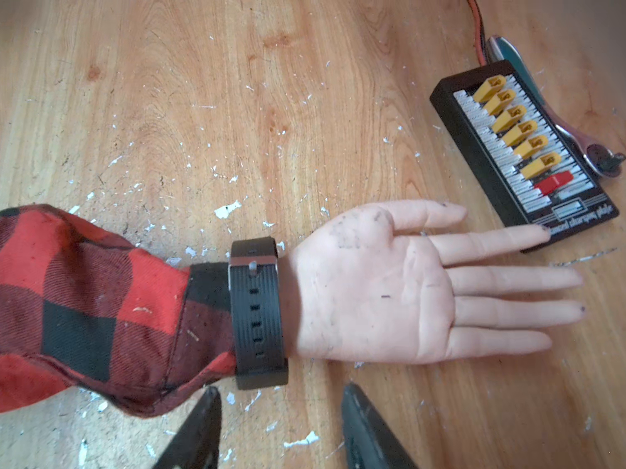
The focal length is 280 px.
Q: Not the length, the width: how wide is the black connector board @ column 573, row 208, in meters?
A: Maybe 0.071 meters.
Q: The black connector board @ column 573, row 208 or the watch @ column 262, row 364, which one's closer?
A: The watch is the nearer one.
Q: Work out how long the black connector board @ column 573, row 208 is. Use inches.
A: Estimated 5.5 inches.
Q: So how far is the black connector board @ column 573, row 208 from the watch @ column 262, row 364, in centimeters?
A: 24.0 centimeters or so.
